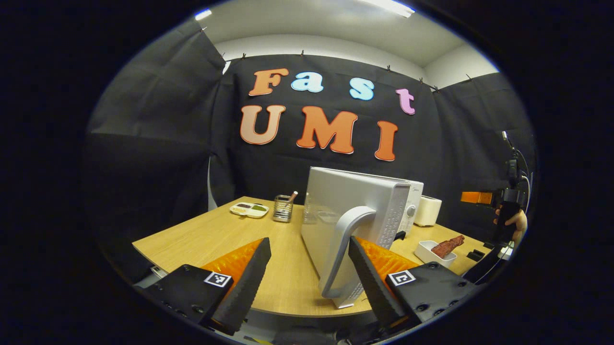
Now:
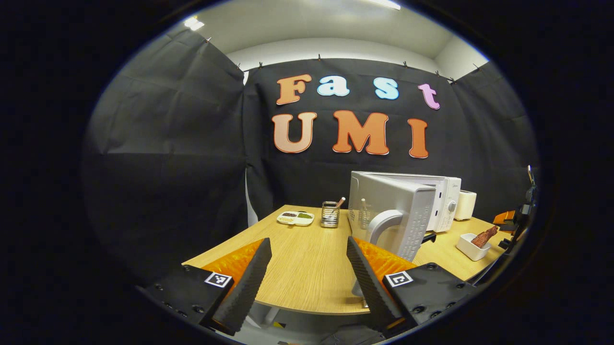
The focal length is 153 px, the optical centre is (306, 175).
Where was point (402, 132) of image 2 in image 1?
[370, 134]
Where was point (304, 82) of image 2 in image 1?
[280, 76]
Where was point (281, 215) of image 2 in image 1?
[235, 206]
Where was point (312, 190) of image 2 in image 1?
[271, 184]
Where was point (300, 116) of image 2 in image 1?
[269, 108]
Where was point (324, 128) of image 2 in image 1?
[291, 122]
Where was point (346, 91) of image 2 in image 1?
[320, 88]
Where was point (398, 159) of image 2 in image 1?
[362, 160]
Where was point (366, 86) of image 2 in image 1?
[341, 84]
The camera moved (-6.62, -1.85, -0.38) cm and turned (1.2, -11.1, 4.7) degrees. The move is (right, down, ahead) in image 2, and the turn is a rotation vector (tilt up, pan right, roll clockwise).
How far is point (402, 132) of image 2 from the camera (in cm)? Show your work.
Same point in image 1: (370, 134)
Lens distortion: too large to triangulate
Depth ≈ 83.8 cm
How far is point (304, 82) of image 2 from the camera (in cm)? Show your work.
Same point in image 1: (280, 76)
Lens distortion: too large to triangulate
Depth ≈ 100.2 cm
